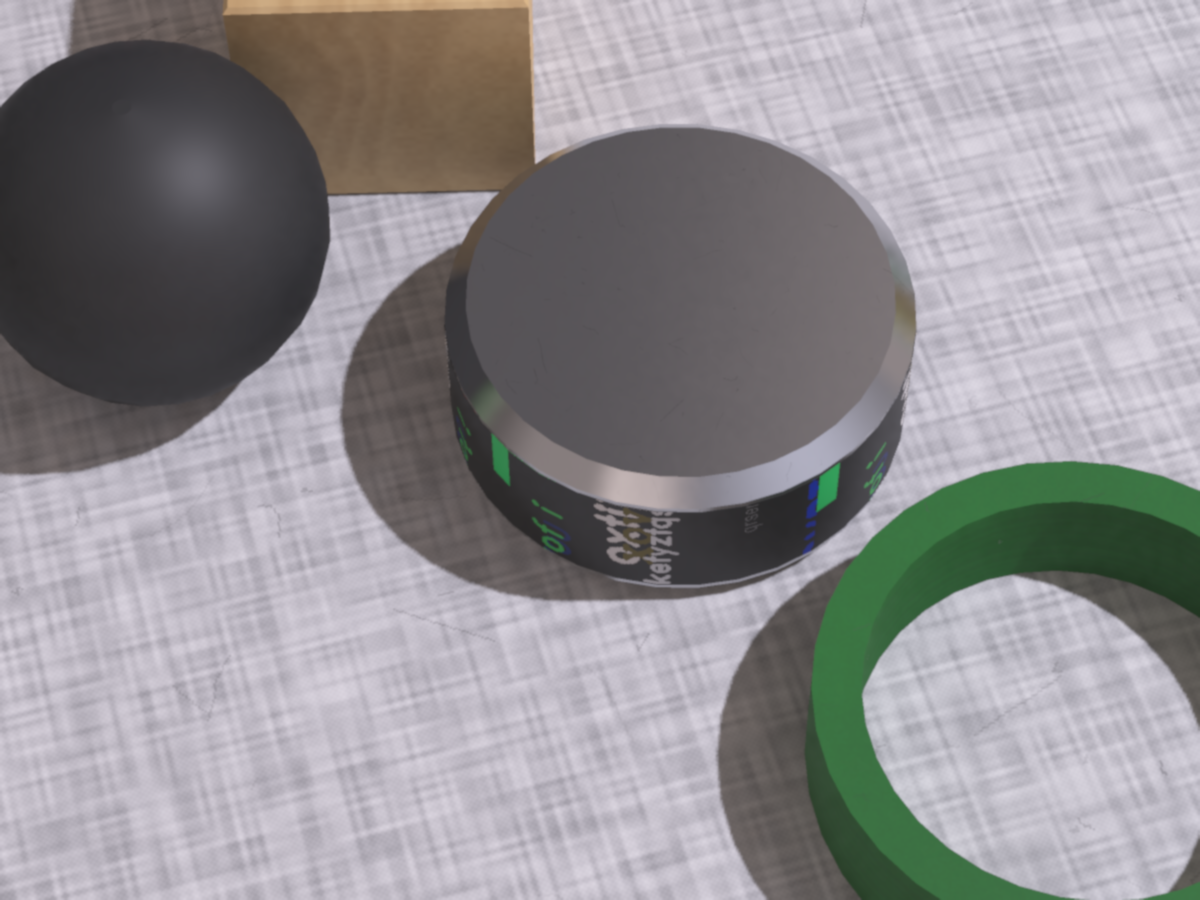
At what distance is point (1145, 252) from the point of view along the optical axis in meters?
0.592

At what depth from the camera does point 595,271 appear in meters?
0.547

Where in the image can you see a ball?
[155, 222]

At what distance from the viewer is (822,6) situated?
626 mm

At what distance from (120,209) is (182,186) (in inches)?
0.45

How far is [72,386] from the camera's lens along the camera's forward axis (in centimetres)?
54.8

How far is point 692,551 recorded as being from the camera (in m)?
0.536

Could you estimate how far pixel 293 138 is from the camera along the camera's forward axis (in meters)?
0.544

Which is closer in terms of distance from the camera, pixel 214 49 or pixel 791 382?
pixel 791 382

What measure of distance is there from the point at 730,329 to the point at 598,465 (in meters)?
0.037

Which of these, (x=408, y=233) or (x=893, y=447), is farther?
(x=408, y=233)

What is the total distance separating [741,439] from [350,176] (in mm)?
113

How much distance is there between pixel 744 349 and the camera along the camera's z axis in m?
0.538

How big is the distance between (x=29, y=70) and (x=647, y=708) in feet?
0.631

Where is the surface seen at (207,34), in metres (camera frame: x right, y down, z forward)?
(-0.080, -0.085, 0.623)

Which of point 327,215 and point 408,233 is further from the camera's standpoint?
point 408,233

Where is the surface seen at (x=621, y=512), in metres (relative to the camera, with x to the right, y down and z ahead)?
(0.004, 0.011, 0.528)

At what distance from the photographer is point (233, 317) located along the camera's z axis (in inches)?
21.04
